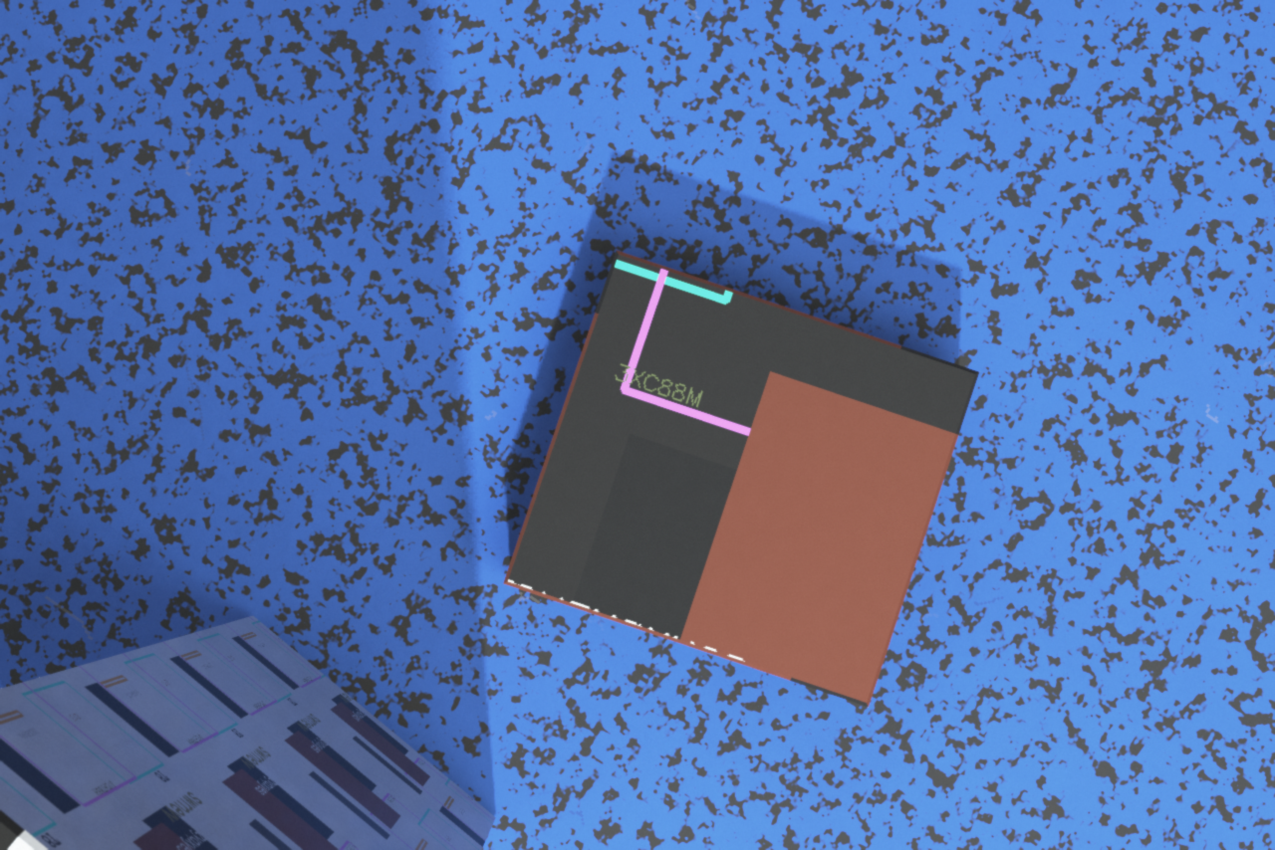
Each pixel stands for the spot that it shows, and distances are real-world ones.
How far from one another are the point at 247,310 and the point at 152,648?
118 mm

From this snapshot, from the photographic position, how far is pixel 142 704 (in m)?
0.313

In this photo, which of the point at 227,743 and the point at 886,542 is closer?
the point at 227,743

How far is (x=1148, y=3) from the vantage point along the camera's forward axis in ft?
1.481

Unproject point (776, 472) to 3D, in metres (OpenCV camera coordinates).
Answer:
(0.029, 0.010, 0.419)

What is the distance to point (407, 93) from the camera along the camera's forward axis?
0.450 meters

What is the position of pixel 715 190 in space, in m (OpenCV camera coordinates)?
(0.017, -0.052, 0.450)

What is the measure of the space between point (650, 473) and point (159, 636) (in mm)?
117

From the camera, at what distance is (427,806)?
40.1 centimetres

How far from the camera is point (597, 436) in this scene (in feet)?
1.376

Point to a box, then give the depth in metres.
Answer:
[741, 478], 0.419 metres

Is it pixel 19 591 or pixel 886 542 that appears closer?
pixel 886 542

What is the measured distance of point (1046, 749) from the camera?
0.445 meters

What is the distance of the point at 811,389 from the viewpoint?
0.420 m

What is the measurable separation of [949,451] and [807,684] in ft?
0.186

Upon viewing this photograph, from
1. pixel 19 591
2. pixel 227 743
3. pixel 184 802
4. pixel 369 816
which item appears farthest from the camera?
pixel 19 591

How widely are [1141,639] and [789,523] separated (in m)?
0.088

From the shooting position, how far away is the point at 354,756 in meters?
0.391
